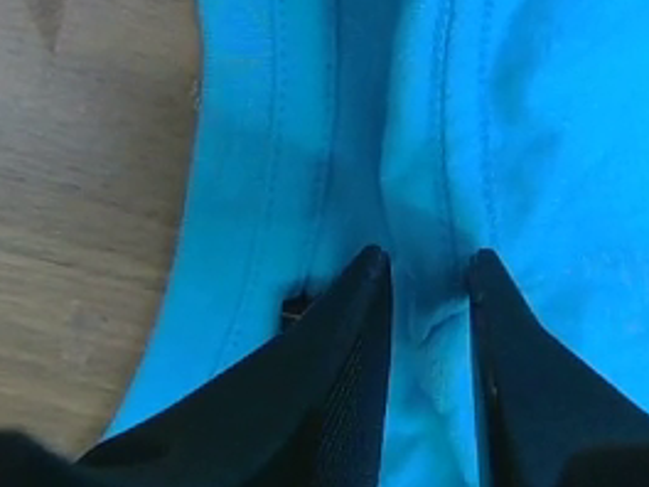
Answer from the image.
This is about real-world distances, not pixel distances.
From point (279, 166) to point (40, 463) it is 0.125 m.
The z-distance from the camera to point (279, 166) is 0.163 m.
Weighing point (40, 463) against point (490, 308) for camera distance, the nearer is point (40, 463).
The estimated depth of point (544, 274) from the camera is 0.167 m.
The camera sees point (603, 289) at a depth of 0.169 m.
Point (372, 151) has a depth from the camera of 0.159 m.
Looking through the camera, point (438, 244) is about 0.152 m away.
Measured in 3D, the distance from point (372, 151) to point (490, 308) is 0.052 m.
